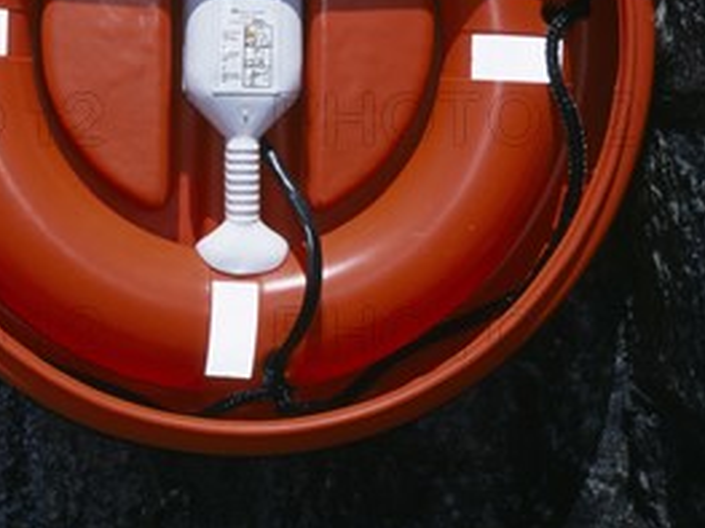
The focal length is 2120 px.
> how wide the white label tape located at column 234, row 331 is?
Approximately 0.05 metres
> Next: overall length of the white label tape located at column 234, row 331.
Approximately 0.10 metres
